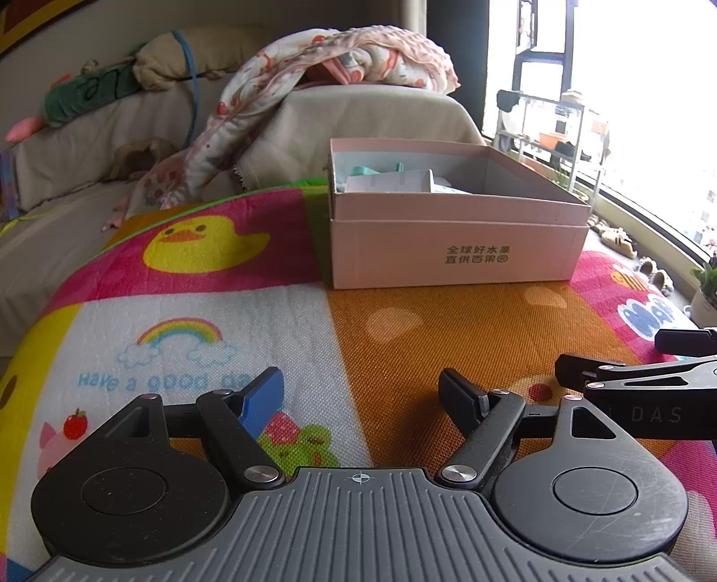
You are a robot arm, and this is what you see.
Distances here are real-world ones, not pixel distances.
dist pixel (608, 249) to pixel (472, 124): 168.8 cm
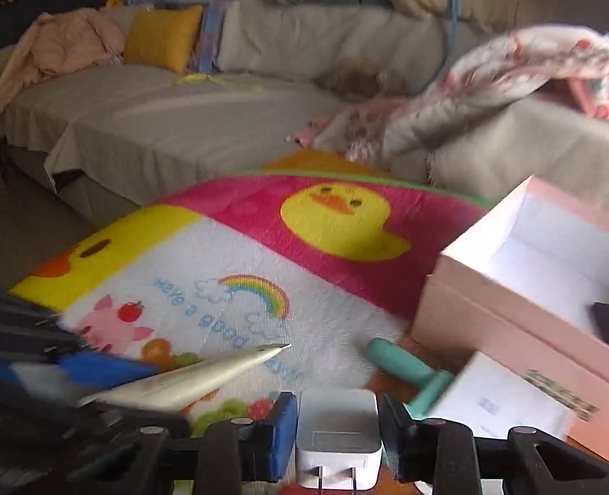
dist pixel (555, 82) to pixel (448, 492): 47.3 cm
